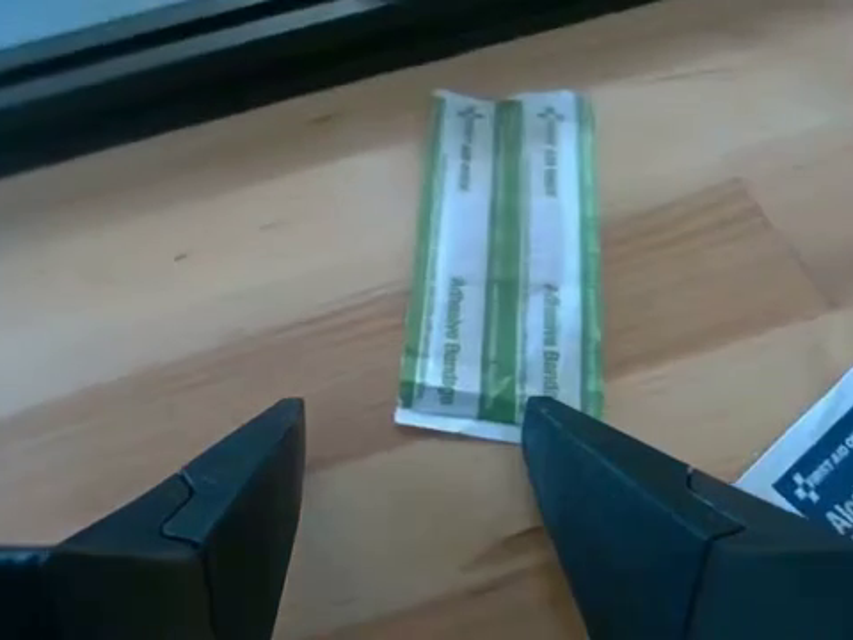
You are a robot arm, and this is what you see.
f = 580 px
State whether the double green-and-white bandage strip seen at (x=503, y=258) lies to the right or left of the alcohol-wipe packet seen at (x=848, y=443) as seen in the image.
(A) right
(B) left
B
With the alcohol-wipe packet seen at (x=848, y=443) as the fixed target, is the double green-and-white bandage strip seen at (x=503, y=258) moved down or up in the image?
(A) up
(B) down
B
